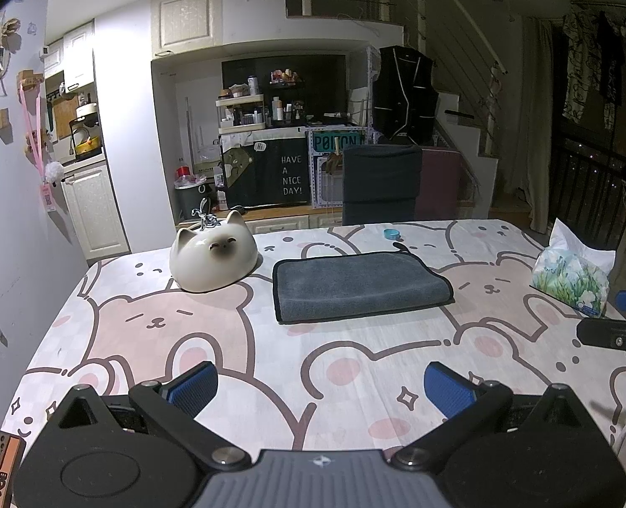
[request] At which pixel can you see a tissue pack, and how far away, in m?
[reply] [574, 276], 0.452 meters
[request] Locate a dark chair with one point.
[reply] [380, 182]
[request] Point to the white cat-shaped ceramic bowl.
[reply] [214, 258]
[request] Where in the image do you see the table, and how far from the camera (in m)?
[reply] [279, 363], 0.407 meters
